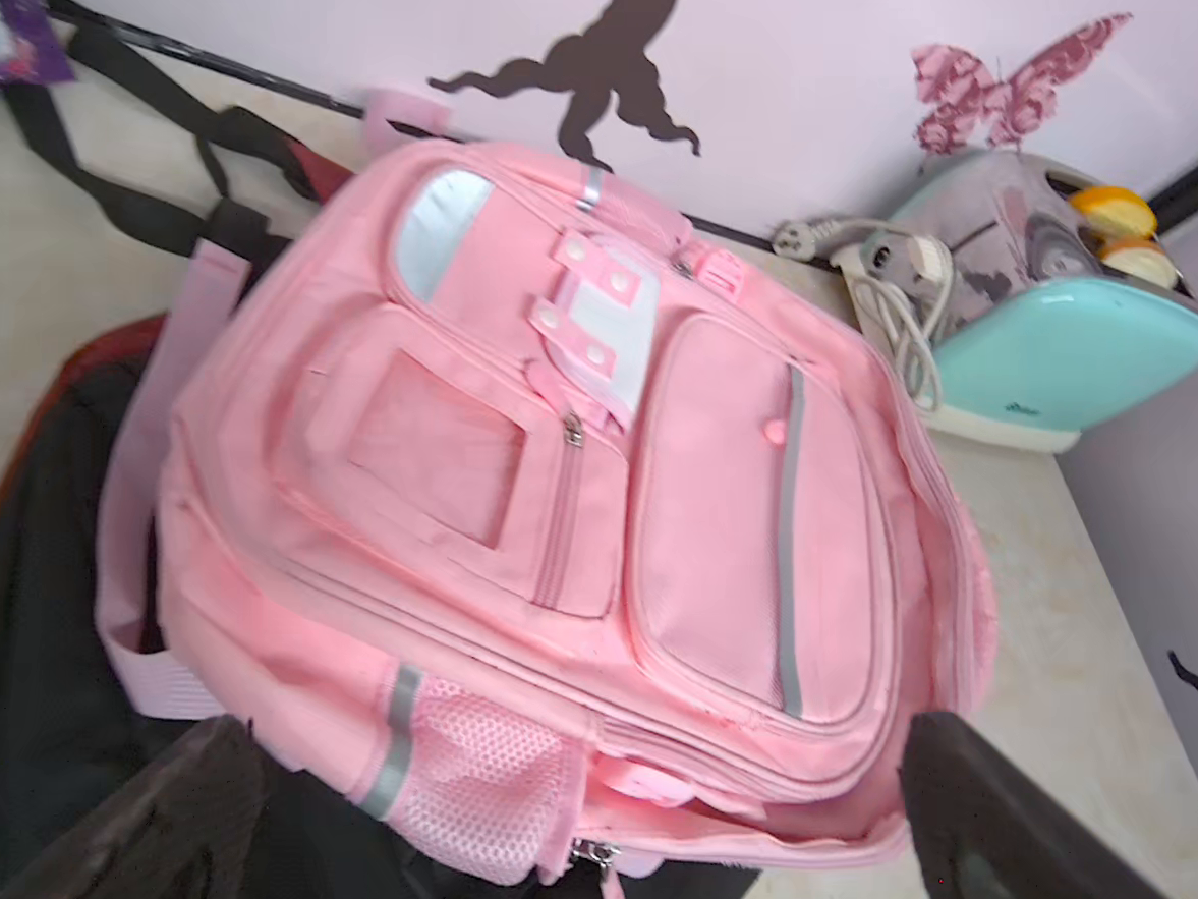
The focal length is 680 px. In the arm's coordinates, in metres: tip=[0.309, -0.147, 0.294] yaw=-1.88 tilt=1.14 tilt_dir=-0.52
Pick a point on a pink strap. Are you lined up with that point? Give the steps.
Pink strap: pixel (166, 692)
Where the gripper would land if it went straight down: (329, 846)
Error right in the picture ≈ -0.068 m
Error up in the picture ≈ 0.041 m
Picture right, in the arm's axes = (cos(yaw), sin(yaw)) = (cos(-1.88), sin(-1.88)) = (-0.304, -0.953)
Picture up, in the arm's axes = (-sin(yaw), cos(yaw)) = (0.953, -0.304)
Move = error right × picture right + error up × picture up = -0.068 × (-0.304, -0.953) + 0.041 × (0.953, -0.304) = (0.060, 0.052) m
New position = tip + move = (0.309, -0.147) + (0.060, 0.052) = (0.369, -0.095) m
Length of the move = √(0.060² + 0.052²) = 0.079 m
Lined up (within 0.02 m)? 0.079 ≥ 0.02, so no
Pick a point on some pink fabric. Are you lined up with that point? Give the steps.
Pink fabric: pixel (396, 514)
Where the gripper would land if it went straight down: (329, 846)
Error right in the picture ≈ -0.003 m
Error up in the picture ≈ 0.099 m
Picture right, in the arm's axes = (cos(yaw), sin(yaw)) = (cos(-1.88), sin(-1.88)) = (-0.304, -0.953)
Picture up, in the arm's axes = (-sin(yaw), cos(yaw)) = (0.953, -0.304)
Move = error right × picture right + error up × picture up = -0.003 × (-0.304, -0.953) + 0.099 × (0.953, -0.304) = (0.095, -0.027) m
New position = tip + move = (0.309, -0.147) + (0.095, -0.027) = (0.404, -0.174) m
Length of the move = √(0.095² + (-0.027)²) = 0.099 m
Lined up (within 0.02 m)? 0.099 ≥ 0.02, so no
